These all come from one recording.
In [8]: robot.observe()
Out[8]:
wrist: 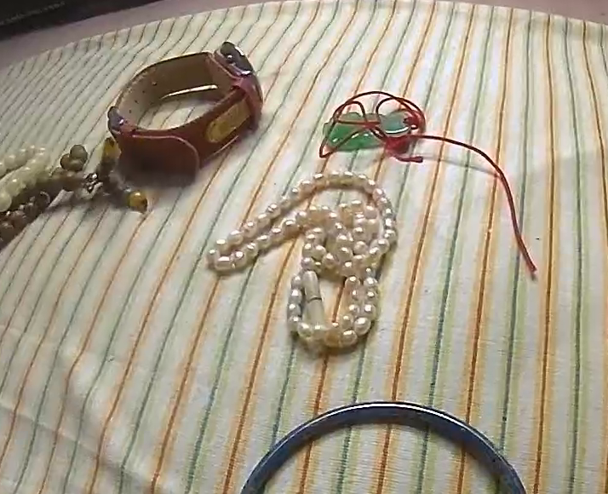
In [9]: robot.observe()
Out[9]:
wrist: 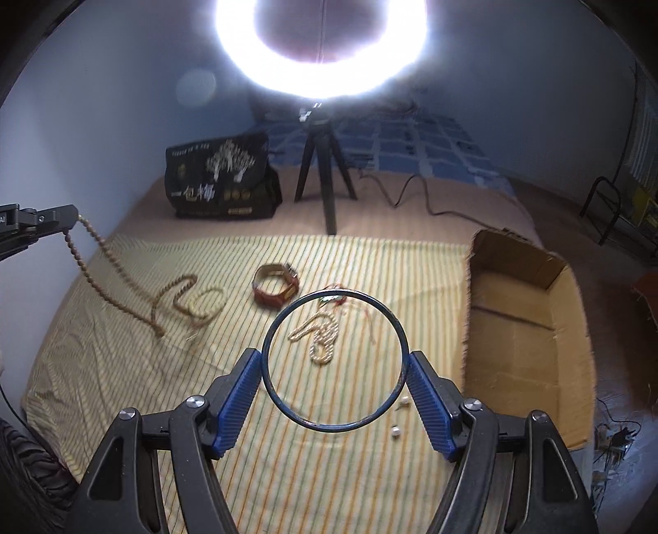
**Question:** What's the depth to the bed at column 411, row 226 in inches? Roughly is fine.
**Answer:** approx. 16 inches

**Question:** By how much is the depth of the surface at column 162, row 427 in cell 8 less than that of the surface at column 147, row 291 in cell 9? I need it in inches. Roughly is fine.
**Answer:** 8 inches

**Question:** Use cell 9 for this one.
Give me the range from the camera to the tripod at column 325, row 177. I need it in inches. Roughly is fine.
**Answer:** approx. 14 inches

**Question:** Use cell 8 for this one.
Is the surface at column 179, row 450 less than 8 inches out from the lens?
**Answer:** yep

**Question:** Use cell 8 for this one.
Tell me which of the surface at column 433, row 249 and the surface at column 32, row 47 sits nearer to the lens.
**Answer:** the surface at column 433, row 249

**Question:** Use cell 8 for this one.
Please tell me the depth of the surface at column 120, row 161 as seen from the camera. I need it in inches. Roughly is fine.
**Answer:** approx. 8 inches

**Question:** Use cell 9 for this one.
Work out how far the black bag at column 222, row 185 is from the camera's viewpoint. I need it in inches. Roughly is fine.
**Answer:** approx. 16 inches

